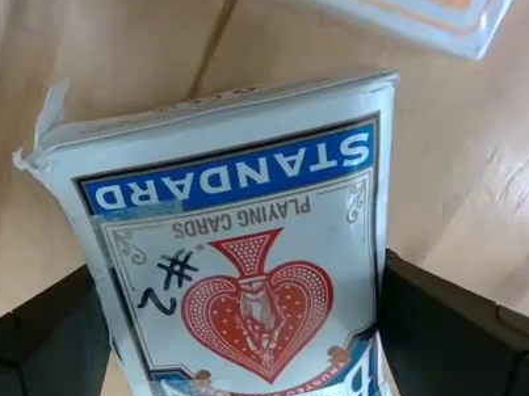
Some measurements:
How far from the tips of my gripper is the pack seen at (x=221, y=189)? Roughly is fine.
The pack seen at (x=221, y=189) is located 4cm from the end effector's fingertips.

